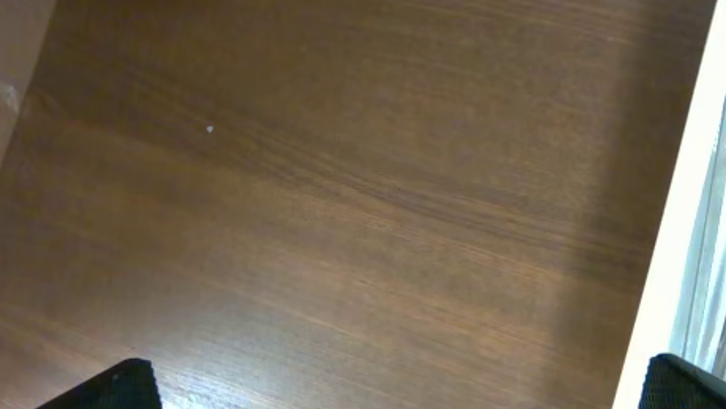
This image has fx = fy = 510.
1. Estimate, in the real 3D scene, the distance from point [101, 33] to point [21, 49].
around 7.6 cm
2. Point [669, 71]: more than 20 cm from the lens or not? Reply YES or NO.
YES
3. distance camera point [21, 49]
around 50.9 cm
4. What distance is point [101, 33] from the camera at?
around 50.8 cm
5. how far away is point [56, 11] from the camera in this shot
around 52.8 cm
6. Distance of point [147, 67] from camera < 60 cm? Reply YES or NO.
YES
